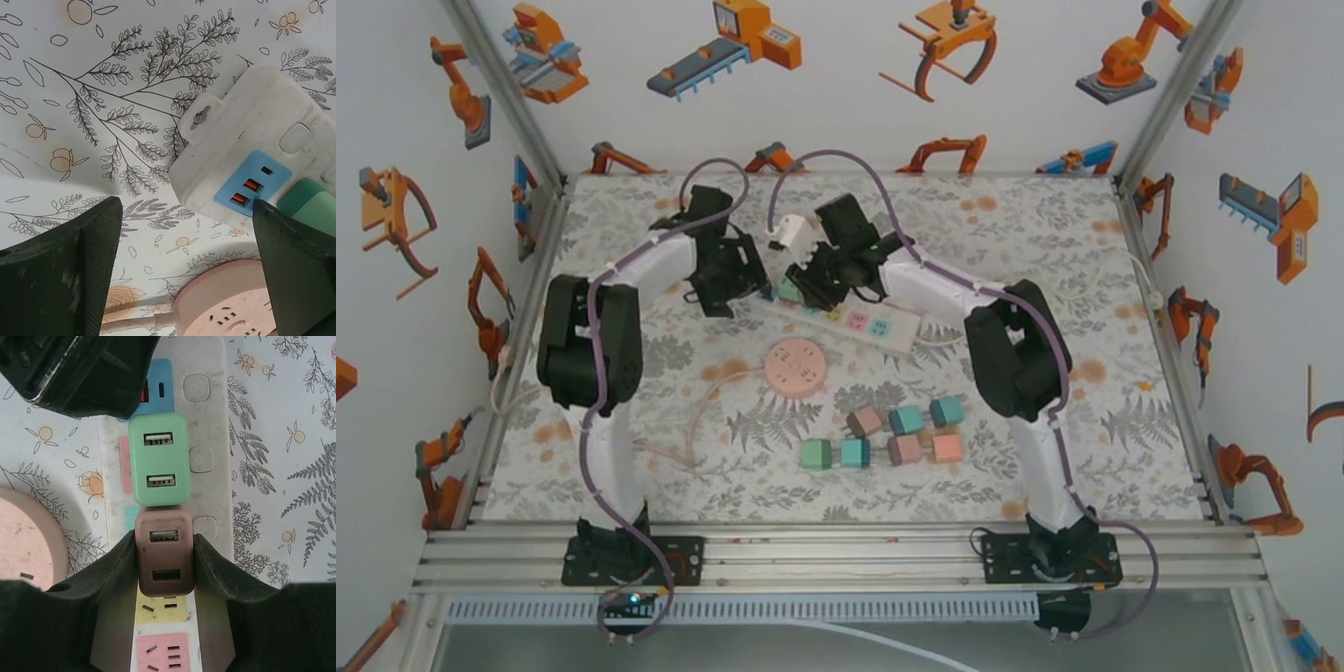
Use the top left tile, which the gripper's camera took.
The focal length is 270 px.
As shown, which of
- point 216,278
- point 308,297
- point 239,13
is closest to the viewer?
point 308,297

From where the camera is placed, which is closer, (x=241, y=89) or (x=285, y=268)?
(x=285, y=268)

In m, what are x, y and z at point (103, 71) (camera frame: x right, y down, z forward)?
(-0.028, -0.042, 0.122)

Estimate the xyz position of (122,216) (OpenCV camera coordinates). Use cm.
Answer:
(-2.5, 2.7, 15.2)

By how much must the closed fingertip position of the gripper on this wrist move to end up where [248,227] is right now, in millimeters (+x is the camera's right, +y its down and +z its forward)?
(38, 16, 9)

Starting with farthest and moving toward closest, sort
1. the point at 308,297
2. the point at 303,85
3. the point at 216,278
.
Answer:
the point at 216,278 > the point at 303,85 > the point at 308,297

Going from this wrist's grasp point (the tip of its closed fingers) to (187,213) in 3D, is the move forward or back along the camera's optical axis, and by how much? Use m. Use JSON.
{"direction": "forward", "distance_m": 0.032}

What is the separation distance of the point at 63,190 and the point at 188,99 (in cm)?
8.2

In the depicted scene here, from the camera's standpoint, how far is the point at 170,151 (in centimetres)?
15.3

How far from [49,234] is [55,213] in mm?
65

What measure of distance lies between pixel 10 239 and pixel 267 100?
153 mm

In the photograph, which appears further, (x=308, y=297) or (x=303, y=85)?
(x=303, y=85)

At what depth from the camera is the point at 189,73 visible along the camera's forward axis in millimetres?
132

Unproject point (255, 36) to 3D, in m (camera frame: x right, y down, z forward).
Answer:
(0.043, -0.064, 0.130)

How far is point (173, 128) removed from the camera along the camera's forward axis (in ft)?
0.48

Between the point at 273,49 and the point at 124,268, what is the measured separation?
0.17 metres

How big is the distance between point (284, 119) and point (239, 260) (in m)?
0.14

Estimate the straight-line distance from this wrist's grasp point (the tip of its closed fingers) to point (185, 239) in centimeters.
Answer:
5.5

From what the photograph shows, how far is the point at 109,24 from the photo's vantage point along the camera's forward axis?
0.370ft

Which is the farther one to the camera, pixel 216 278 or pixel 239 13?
pixel 216 278

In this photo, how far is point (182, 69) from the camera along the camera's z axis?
0.13m

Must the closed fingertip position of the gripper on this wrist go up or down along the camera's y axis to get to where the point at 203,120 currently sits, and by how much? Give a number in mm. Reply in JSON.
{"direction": "up", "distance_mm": 45}

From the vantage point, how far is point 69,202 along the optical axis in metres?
0.15

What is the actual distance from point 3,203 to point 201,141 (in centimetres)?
10.6

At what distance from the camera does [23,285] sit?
6.3 centimetres

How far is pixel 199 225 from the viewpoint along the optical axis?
19.0cm

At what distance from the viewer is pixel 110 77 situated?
4.89 inches
